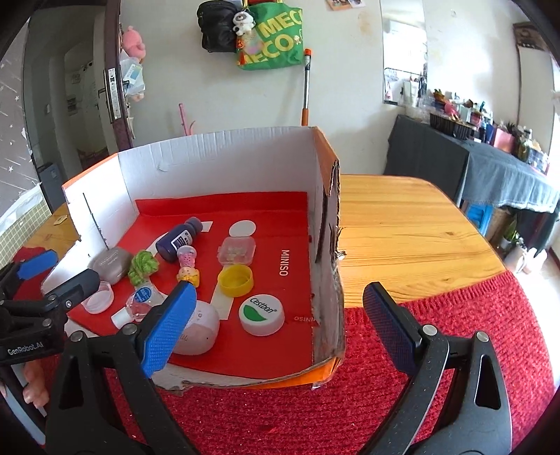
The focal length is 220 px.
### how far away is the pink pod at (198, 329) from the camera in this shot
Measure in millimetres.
121 mm

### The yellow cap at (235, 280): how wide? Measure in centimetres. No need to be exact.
3 cm

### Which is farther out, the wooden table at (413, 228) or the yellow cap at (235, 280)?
the wooden table

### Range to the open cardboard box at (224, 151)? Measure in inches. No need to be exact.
9 in

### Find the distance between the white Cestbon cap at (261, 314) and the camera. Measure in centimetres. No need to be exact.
14 cm

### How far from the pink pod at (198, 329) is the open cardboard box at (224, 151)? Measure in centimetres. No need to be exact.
20 cm

